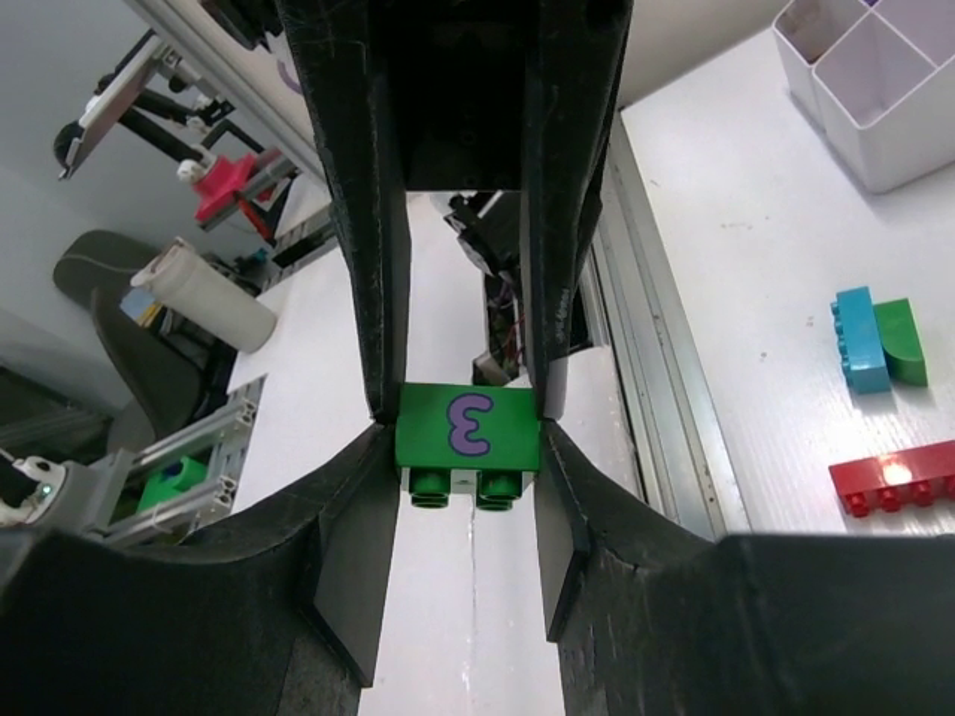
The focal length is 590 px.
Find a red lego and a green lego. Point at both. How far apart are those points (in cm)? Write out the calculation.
Red lego: at (890, 481), depth ≈ 31.6 cm
Green lego: at (893, 316), depth ≈ 36.4 cm
Gap in the image plane ≈ 9.9 cm
Depth gap = 36.4 − 31.6 = 4.8 cm
Total distance = √(gap in the image plane² + depth gap²) = √(9.9² + 4.8²) = 11.0 cm
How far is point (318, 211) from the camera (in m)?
1.075
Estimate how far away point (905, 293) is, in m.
0.398
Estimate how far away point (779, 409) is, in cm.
40.5
